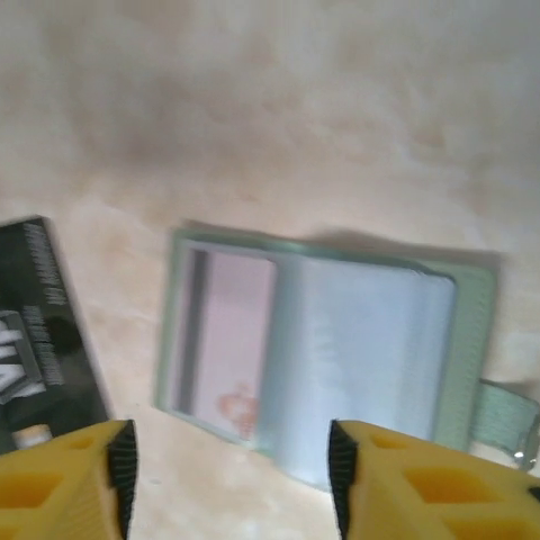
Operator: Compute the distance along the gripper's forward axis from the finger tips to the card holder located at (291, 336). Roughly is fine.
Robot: 0.10 m
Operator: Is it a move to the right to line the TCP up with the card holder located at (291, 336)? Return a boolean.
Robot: true
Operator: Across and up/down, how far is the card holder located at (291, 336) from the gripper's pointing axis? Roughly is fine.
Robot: 0.03 m right, 0.04 m down
